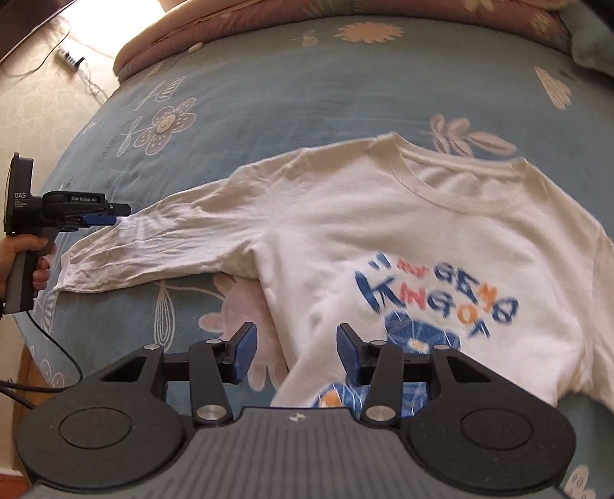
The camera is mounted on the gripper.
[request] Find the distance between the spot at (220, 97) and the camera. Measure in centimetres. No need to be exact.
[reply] 47cm
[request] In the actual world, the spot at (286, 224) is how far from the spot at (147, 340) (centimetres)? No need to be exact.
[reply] 21cm
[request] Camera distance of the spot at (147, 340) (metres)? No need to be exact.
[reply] 0.29m
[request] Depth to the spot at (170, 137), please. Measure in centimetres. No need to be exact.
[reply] 46cm
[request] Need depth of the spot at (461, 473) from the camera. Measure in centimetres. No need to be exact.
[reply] 3cm
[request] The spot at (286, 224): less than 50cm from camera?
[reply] yep
